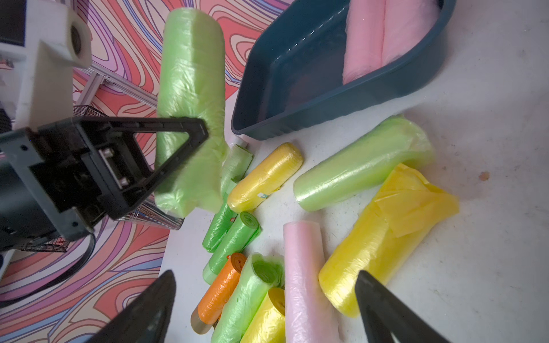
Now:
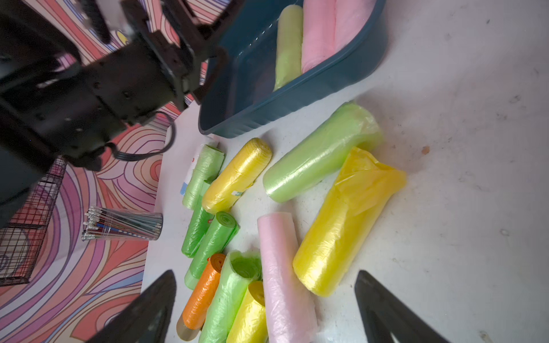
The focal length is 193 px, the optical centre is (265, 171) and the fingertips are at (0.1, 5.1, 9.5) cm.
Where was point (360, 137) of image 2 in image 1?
[408, 154]
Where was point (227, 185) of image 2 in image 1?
[254, 186]
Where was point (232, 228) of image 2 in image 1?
[254, 230]
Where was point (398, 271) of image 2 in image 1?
[440, 305]
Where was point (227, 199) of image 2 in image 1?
[252, 199]
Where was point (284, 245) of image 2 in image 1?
[311, 256]
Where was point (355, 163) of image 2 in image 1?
[400, 181]
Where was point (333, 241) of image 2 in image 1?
[368, 261]
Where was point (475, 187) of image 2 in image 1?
[545, 225]
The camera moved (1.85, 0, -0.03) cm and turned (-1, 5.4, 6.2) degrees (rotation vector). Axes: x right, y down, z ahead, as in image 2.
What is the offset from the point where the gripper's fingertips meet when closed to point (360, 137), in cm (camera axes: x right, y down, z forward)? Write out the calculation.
In image 1: (408, 154)
Lens distortion: small
Without the rotation = (408, 154) rotated by (1, -5.4, -6.2) degrees = (379, 138)
Parallax in x = 379 - 360 = 19 px
Pixels from centre = 379 - 265 = 114 px
Depth = (focal length × move right - pixels from centre × move ahead) / parallax = (193 × 1.85 - 114 × (-0.03)) / 19 = (357.05 - (-3.42)) / 19 = 360.47 / 19 = 19.0 cm
Right of the camera ≈ 9.4 cm
Down from the camera ≈ -3.1 cm
Offset = (right, down, depth) - fingertips = (9.4, -3.1, 19.0) - (0.1, 5.1, 9.5) = (9.3, -8.2, 9.5) cm
Would closing now pinch that exact spot? no
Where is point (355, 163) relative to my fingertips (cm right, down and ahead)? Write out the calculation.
In image 1: (400, 181)
Lens distortion: small
Without the rotation = (400, 181) rotated by (1, -5.4, -6.2) degrees = (375, 164)
Parallax in x = 375 - 355 = 20 px
Pixels from centre = 375 - 265 = 110 px
Depth = (focal length × move right - pixels from centre × move ahead) / parallax = (193 × 1.85 - 110 × (-0.03)) / 20 = (357.05 - (-3.3)) / 20 = 360.35 / 20 = 18.0 cm
Right of the camera = (x - centre x) × depth / focal length = (355 - 265) × 18.0 / 193 = 8.4 cm
Down from the camera = (y - centre y) × depth / focal length = (163 - 171) × 18.0 / 193 = -0.7 cm
Offset = (right, down, depth) - fingertips = (8.4, -0.7, 18.0) - (0.1, 5.1, 9.5) = (8.3, -5.8, 8.5) cm
Would closing now pinch that exact spot? no
